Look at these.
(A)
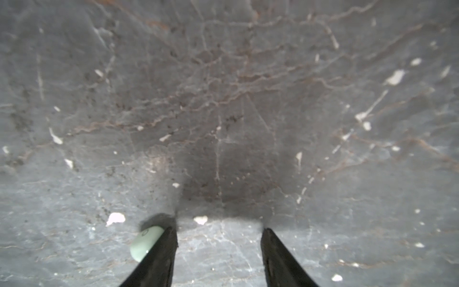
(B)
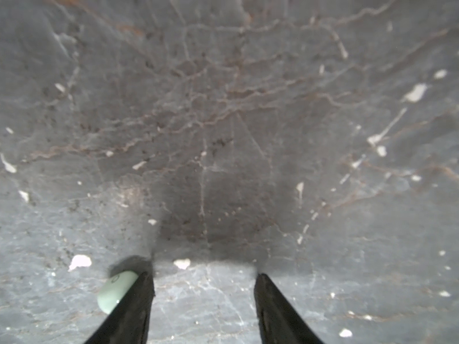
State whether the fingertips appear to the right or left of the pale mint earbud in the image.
right
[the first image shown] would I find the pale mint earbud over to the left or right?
left
